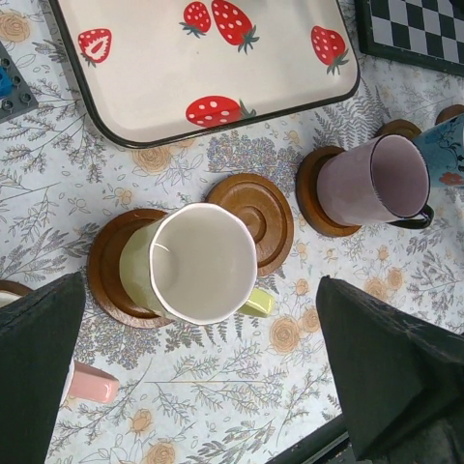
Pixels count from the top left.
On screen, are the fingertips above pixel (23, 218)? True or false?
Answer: false
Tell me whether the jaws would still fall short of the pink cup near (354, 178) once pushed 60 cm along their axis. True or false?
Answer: false
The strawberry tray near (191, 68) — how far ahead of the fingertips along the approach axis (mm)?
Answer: 330 mm
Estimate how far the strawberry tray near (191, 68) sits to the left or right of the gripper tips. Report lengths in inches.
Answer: 0.5 in to the left
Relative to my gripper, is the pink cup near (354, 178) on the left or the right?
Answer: right
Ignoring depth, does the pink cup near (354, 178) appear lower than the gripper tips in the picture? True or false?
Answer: false
